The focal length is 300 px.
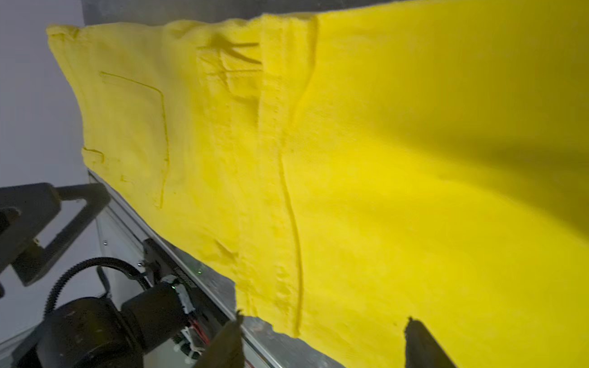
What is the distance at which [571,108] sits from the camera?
99mm

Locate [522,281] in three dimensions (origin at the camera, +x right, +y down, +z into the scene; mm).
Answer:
(96, 38, 121)

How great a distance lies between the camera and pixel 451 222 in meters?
0.131

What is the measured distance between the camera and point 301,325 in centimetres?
22.0

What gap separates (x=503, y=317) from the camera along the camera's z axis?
12.9 cm

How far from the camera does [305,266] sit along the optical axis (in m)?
0.196

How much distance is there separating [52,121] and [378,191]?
0.568m

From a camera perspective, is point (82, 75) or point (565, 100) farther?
point (82, 75)

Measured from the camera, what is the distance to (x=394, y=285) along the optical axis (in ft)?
0.518

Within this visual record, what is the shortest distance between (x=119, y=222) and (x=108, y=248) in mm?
105

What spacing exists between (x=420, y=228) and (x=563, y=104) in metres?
0.071

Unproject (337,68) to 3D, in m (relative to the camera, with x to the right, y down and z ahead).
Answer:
(0.021, -0.052, 0.142)

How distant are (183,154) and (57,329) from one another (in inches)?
8.17

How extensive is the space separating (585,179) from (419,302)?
0.087 meters

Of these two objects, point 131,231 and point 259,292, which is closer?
point 259,292

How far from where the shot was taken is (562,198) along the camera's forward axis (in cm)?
10.6

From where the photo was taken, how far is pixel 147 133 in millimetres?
302

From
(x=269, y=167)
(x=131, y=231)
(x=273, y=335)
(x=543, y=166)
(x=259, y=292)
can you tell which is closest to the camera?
(x=543, y=166)

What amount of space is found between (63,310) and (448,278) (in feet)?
1.177

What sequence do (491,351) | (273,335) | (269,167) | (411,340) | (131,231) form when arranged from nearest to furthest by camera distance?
1. (411,340)
2. (491,351)
3. (269,167)
4. (273,335)
5. (131,231)

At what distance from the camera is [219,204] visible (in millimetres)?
246

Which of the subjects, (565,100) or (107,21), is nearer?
(565,100)

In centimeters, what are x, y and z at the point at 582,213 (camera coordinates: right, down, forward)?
(10.6, 1.0, 10.4)
